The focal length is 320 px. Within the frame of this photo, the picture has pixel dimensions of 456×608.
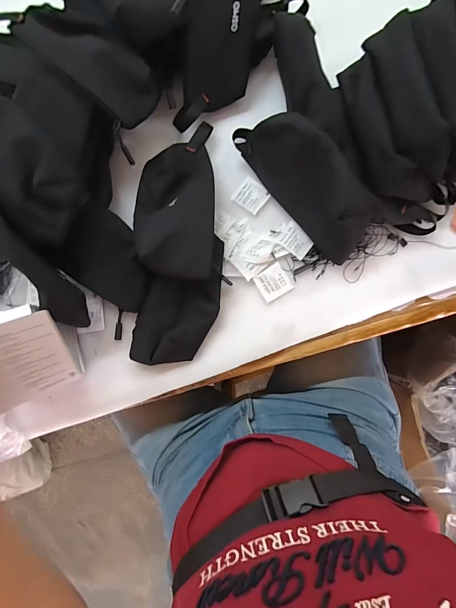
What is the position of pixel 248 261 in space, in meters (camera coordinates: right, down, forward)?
(0.026, -0.056, 0.411)

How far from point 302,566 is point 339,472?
0.352 feet

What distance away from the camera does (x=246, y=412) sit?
17.16 inches

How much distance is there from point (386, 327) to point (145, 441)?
37.7cm

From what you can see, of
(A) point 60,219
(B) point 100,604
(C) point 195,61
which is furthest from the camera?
(B) point 100,604

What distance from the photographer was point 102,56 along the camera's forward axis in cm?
37.0

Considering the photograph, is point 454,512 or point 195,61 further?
point 454,512

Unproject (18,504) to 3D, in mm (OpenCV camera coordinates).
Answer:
(-758, 726, 1148)

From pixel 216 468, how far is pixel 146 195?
0.336 metres

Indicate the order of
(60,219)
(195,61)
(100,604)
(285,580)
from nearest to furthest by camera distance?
(285,580)
(60,219)
(195,61)
(100,604)

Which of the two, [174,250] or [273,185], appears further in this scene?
[273,185]

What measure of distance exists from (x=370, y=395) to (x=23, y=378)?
44.0 centimetres

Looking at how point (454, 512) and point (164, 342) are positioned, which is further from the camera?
point (454, 512)

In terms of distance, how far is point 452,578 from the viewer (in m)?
0.212

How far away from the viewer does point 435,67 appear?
0.334m

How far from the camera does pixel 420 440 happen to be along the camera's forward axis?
1.775ft

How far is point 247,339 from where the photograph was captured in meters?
0.407

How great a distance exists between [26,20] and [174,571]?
66.2 centimetres

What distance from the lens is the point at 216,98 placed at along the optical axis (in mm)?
426

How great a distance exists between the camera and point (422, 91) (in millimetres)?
336

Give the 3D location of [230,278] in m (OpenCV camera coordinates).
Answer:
(0.003, -0.034, 0.411)

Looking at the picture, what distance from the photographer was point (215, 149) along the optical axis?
0.433 metres

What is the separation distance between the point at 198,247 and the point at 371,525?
307 millimetres
